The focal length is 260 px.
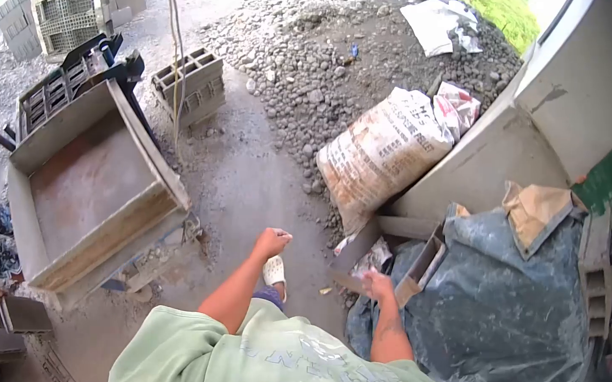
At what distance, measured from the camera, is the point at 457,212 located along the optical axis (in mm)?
967

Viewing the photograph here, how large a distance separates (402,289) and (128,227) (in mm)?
1012

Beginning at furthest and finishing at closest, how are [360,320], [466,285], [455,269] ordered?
1. [360,320]
2. [455,269]
3. [466,285]

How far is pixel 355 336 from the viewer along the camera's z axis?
1265 mm

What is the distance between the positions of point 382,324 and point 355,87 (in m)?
1.545

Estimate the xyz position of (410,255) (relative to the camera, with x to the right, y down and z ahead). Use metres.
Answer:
(0.595, 0.358, 1.352)

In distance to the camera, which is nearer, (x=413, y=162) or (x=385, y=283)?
(x=385, y=283)

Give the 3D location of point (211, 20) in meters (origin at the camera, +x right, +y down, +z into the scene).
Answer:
(-0.995, -1.926, 2.301)

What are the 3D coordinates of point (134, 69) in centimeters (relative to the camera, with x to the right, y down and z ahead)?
(-63.6, -47.2, 75.1)

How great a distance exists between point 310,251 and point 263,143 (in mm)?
749

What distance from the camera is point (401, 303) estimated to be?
981 millimetres

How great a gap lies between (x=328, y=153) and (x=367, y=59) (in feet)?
2.614

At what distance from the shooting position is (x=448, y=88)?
1329 mm

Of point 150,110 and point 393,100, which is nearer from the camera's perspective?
point 393,100

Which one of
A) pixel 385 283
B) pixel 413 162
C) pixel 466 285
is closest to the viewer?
pixel 385 283

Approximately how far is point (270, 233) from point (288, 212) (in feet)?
2.924

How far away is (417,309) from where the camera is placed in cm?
103.1

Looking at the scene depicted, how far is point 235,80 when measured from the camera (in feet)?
6.051

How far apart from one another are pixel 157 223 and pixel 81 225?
26.1 cm

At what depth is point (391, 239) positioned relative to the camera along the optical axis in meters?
1.532

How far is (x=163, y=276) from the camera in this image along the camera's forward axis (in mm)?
1188

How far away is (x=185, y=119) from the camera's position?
145.7cm

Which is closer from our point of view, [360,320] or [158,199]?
[158,199]
